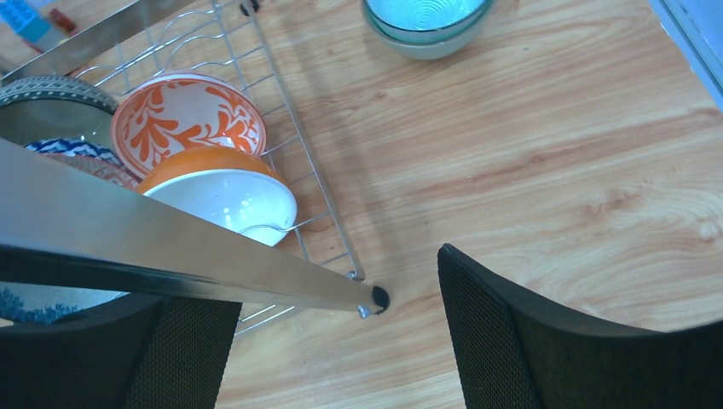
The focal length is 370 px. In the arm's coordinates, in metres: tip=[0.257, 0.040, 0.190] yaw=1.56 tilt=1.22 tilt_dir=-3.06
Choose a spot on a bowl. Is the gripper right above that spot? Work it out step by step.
Bowl: pixel (187, 111)
Where the gripper would land: (400, 293)
Gap right in the picture ~ -0.160 m
Gap up in the picture ~ 0.140 m
Picture right, in the arm's axes = (cos(yaw), sin(yaw)) = (cos(1.56), sin(1.56)) = (0.011, 1.000)
Picture up, in the arm's axes = (-sin(yaw), cos(yaw)) = (-1.000, 0.011)
Move = gap right * picture right + gap up * picture up = -0.160 * (0.011, 1.000) + 0.140 * (-1.000, 0.011) = (-0.142, -0.158) m
Target = tip + move = (0.257, 0.040) + (-0.142, -0.158) = (0.115, -0.118) m
Length of the move = sqrt((-0.142)**2 + (-0.158)**2) = 0.212 m
Lined up (within 0.02 m)? 0.212 >= 0.02, so no
